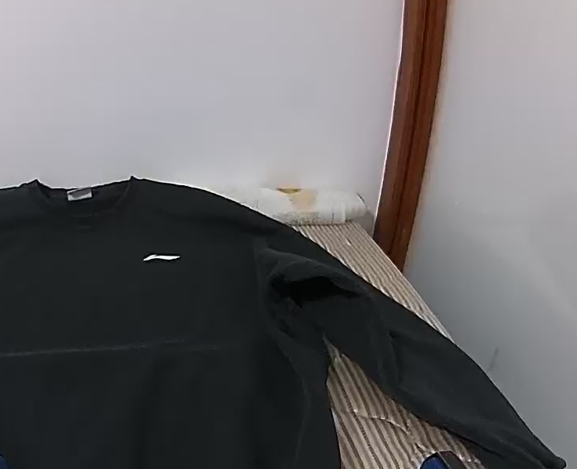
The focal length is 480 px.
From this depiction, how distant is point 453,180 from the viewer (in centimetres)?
76.5

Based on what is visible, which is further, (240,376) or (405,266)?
(405,266)

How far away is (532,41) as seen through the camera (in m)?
0.578

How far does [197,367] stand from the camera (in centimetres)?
42.8

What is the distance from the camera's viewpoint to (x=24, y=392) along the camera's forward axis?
36.3 centimetres

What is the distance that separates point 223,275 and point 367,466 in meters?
0.307

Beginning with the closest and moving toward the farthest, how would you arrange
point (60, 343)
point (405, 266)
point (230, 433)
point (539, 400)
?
point (230, 433), point (60, 343), point (539, 400), point (405, 266)

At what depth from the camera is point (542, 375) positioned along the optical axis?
57.0 centimetres

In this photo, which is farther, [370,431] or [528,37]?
[528,37]

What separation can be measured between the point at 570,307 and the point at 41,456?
1.979ft

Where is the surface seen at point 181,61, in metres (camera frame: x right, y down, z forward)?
(-0.157, -0.276, 0.716)

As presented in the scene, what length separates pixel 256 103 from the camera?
77.9cm

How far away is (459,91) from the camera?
0.736 m

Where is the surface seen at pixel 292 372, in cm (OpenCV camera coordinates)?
(0.5, 12.7, 43.6)

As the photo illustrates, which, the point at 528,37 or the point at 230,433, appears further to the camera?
the point at 528,37

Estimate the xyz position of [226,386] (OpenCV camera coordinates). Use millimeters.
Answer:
(-54, 135, 413)

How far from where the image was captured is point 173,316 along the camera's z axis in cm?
50.6

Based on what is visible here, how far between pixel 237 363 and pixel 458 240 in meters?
0.464

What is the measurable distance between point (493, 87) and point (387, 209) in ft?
1.016

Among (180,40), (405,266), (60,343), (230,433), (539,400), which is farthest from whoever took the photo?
(405,266)

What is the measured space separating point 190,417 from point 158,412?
0.092ft

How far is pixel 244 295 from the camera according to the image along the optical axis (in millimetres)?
552

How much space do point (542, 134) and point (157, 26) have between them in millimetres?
572
